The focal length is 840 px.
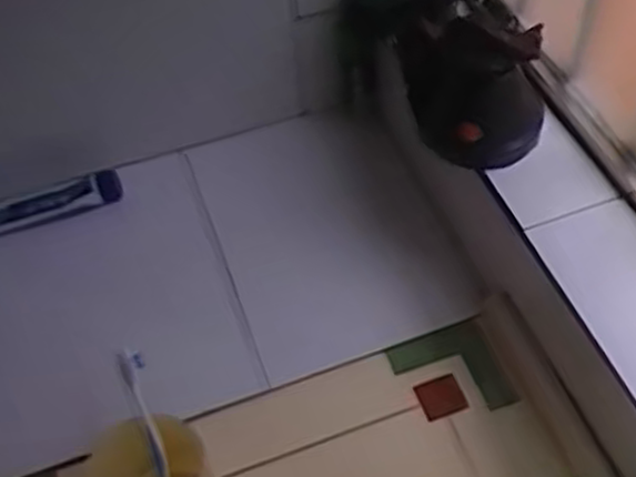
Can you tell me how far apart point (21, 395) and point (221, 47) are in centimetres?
41.5

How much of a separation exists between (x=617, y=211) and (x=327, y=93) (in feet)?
1.21

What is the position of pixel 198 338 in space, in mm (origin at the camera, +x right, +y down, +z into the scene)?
(-119, 100, 831)

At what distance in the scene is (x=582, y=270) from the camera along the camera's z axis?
0.68m

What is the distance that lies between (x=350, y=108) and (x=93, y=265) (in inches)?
12.80

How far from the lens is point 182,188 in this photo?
0.89 meters

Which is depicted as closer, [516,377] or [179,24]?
[516,377]

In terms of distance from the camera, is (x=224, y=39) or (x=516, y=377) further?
(x=224, y=39)

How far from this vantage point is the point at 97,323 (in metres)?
0.84

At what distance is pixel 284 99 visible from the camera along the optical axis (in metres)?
0.97

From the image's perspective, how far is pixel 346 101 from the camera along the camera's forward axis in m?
0.93

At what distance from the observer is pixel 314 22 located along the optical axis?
872 mm

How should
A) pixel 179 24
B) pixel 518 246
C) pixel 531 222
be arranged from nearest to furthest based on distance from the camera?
pixel 531 222 < pixel 518 246 < pixel 179 24

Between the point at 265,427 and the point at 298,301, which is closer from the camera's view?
the point at 265,427

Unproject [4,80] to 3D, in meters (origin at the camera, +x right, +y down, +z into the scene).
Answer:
(-0.306, -0.155, 0.825)

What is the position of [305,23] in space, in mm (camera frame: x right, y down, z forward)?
(-13, -225, 877)

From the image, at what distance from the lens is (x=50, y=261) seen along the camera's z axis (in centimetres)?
85.4

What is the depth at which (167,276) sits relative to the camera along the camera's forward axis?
0.86 metres

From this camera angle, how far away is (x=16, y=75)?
0.82 m

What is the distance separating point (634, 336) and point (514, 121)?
0.20 meters

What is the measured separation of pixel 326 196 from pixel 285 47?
0.17m

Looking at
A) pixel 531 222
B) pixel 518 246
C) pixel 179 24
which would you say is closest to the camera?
pixel 531 222

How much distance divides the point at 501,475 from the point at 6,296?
50.6cm
